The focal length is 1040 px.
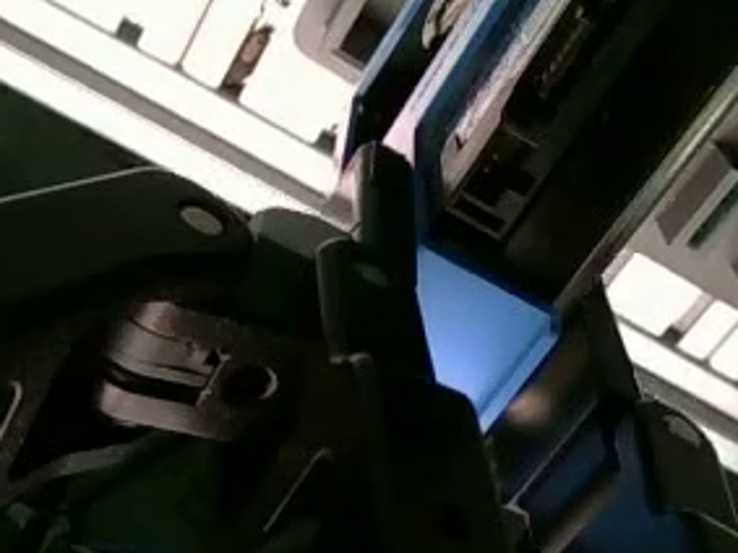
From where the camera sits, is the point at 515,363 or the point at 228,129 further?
the point at 228,129

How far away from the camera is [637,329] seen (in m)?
0.42

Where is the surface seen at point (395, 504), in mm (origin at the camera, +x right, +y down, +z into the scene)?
(2, 18, 81)

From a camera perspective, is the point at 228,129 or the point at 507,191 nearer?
the point at 507,191

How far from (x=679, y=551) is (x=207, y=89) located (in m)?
0.31

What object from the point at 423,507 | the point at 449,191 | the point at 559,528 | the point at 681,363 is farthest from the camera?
the point at 681,363

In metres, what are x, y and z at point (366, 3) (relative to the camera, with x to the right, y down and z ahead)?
(-0.001, -0.091, 0.351)

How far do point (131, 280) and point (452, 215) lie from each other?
0.06 meters

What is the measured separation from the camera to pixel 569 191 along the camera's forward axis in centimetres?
14.0

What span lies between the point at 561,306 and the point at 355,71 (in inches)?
9.24

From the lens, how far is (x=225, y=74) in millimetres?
374

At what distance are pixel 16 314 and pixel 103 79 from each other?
310 millimetres

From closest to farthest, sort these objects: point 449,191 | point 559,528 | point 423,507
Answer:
point 423,507 → point 559,528 → point 449,191

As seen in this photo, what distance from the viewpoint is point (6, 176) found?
4.301 ft

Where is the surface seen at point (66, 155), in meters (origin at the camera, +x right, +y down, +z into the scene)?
(-0.376, -0.150, 1.295)

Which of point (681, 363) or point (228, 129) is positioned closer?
point (228, 129)

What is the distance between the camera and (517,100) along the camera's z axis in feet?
0.46

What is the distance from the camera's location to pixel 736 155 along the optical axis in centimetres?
36.3

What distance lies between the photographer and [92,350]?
0.341ft

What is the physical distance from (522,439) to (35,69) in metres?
0.29

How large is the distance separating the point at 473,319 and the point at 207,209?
4.3 centimetres

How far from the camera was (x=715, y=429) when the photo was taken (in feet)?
1.43

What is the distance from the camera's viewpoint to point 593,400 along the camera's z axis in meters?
0.13
